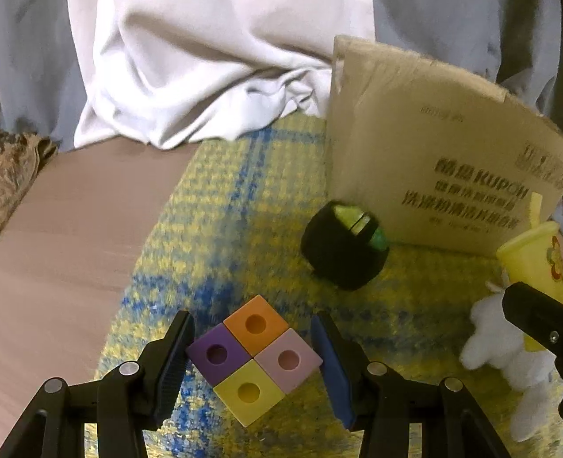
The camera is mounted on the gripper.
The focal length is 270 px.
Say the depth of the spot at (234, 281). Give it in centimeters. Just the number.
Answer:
20.5
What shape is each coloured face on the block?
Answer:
Roughly square
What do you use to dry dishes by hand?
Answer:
A tea towel
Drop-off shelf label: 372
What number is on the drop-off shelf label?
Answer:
The drop-off shelf label is 372.
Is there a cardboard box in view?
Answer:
Yes, there is a brown cardboard box at the upper right.
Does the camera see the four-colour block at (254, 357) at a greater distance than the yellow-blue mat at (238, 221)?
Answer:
No.
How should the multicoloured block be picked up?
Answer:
Close the gripper gently on its opposite sides and lift it straight up.
